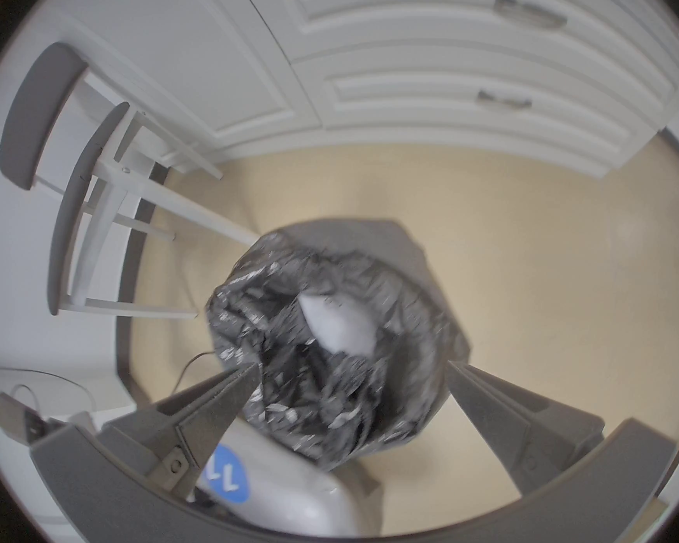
Query: Compute the depth of pixel (514, 241) in camera coordinates. [cm] Tell me briefly.
Result: 34.5 centimetres.
Query: Depth to pixel (507, 328), please. [cm] Tell me briefly.
Result: About 32.8 centimetres from the camera.
Query: Guess how far pixel (479, 182) is from the lens. [cm] Tell me briefly.
Result: 38.3 centimetres or so.
